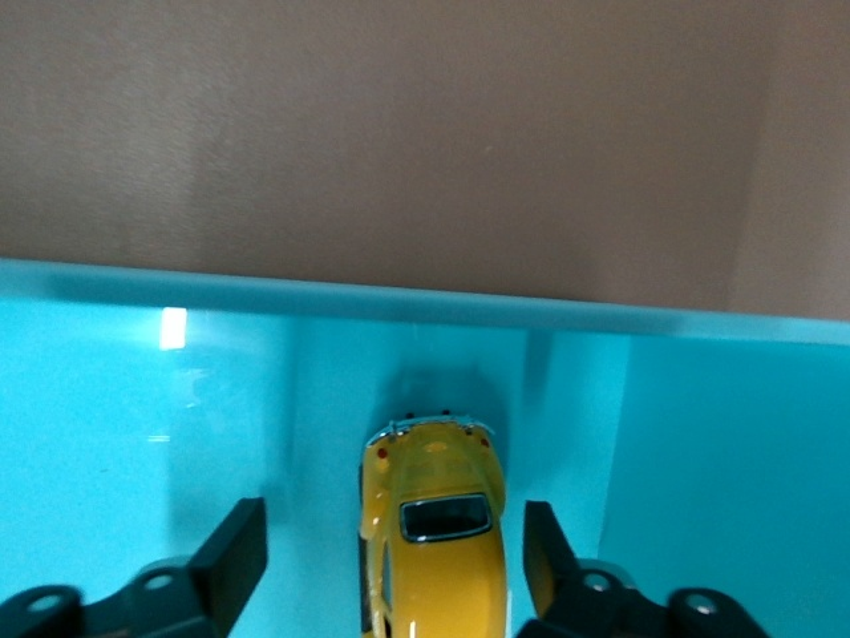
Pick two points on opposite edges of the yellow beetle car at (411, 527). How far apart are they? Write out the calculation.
True span ≈ 4.1 cm
Opposite edges: (360, 529), (499, 525)
Span in pixels = √((499 - 360)² + (529 - 525)²) = 139 px
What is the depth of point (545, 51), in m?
0.17
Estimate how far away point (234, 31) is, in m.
0.14
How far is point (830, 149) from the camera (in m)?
0.20
